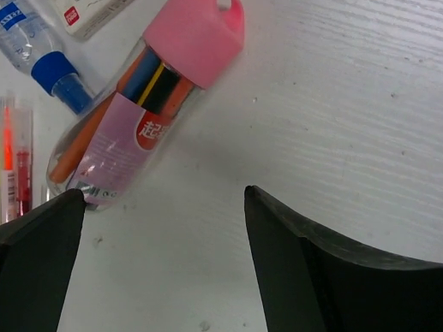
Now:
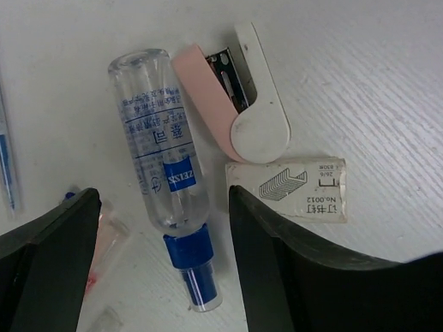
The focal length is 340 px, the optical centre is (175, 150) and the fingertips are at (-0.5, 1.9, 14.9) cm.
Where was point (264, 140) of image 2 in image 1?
out of view
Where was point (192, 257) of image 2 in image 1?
[51, 75]
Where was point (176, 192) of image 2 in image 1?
[12, 29]
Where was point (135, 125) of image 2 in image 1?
out of view
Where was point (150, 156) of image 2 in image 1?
out of view
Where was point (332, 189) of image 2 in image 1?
out of view
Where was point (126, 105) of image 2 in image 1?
out of view
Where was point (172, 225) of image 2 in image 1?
[26, 58]
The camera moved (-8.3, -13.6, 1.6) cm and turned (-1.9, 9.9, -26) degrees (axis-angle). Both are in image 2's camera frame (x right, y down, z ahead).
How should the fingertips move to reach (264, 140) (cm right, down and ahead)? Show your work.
In image 1: out of view, so can't triangulate
Depth ≈ 14.8 cm
Right of the camera = (x - centre x) × depth / focal length = (264 - 175) × 14.8 / 340 = 3.9 cm
Down from the camera = (y - centre y) × depth / focal length = (140 - 150) × 14.8 / 340 = -0.4 cm
Offset = (right, down, depth) - fingertips = (3.9, -0.4, 14.8) - (-0.5, 1.9, 14.9) = (4.4, -2.3, -0.1) cm
Is that point where the fingertips would close? no
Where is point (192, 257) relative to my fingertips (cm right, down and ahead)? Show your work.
In image 1: (51, 75)
Lens distortion: small
Corrected for the turn = (51, 75) rotated by (1.9, -9.9, 26) degrees = (33, -7)
Parallax in y = -7 - 257 = -264 px
Pixels from centre = -7 - 150 = -157 px
Depth = (focal length × move down - pixels from centre × move ahead) / parallax = (340 × (-13.6) - (-157) × 1.6) / (-264) = (-4624 - (-251.2)) / (-264) = -4372.8 / (-264) = 16.6 cm
Right of the camera = (x - centre x) × depth / focal length = (192 - 175) × 16.6 / 340 = 0.8 cm
Down from the camera = (y - centre y) × depth / focal length = (257 - 150) × 16.6 / 340 = 5.2 cm
Offset = (right, down, depth) - fingertips = (0.8, 5.2, 16.6) - (-0.5, 1.9, 14.9) = (1.3, 3.3, 1.7) cm
Is that point where the fingertips would close? no
